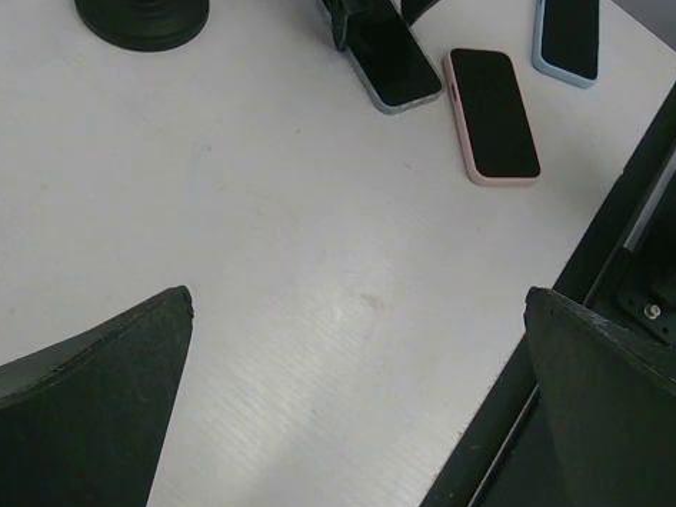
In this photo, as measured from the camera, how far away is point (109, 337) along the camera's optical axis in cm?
10.9

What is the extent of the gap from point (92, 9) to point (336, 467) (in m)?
0.416

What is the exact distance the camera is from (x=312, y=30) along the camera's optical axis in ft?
1.732

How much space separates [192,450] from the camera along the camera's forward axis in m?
0.384

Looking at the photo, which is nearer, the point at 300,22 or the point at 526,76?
the point at 300,22

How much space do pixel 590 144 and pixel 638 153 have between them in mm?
60

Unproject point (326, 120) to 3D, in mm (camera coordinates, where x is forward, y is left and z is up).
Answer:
(496, 10, 118)

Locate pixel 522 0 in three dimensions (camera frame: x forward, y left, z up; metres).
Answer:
(0.608, -0.207, 0.284)

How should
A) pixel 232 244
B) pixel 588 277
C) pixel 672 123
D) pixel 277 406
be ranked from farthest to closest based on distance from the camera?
pixel 672 123, pixel 588 277, pixel 232 244, pixel 277 406

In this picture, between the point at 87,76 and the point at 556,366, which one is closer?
the point at 556,366

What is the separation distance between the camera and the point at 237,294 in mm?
426

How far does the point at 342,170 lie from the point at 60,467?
41.0 cm

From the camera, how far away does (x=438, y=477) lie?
414 millimetres

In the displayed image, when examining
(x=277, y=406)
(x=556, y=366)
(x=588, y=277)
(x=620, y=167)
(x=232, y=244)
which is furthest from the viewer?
(x=620, y=167)

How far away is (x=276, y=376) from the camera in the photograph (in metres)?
0.412

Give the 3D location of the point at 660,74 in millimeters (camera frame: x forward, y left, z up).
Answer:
(619, -373, 206)

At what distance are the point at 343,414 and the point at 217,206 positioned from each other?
187 mm

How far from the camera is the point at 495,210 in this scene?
50.4cm

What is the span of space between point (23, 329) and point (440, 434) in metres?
0.304

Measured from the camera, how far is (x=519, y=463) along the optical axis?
0.428 meters

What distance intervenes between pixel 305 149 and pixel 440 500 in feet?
0.975

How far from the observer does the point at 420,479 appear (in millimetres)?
410

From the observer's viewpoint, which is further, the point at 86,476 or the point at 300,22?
the point at 300,22
